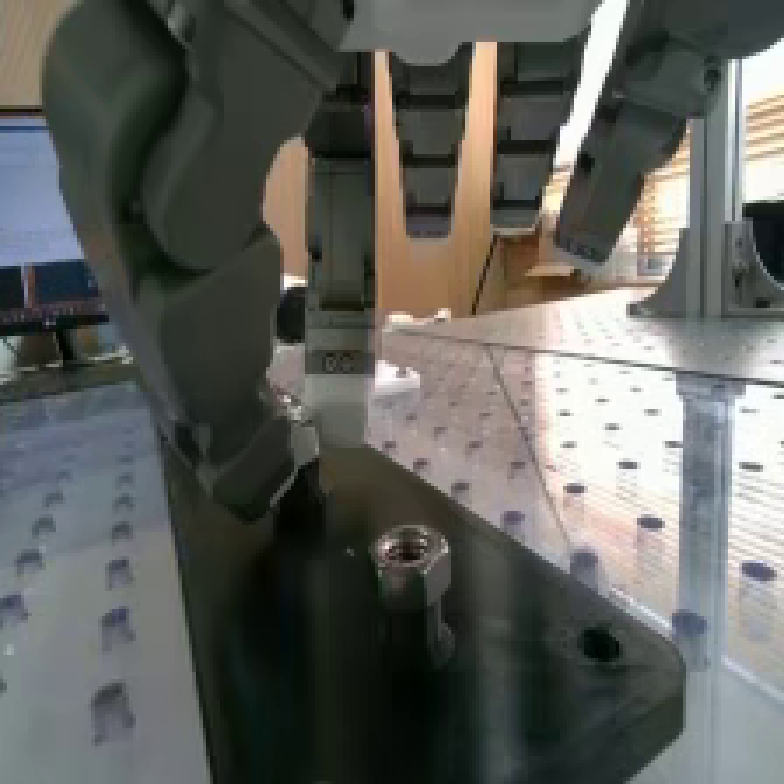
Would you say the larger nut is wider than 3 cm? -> Nope.
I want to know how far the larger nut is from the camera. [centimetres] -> 7.4 cm.
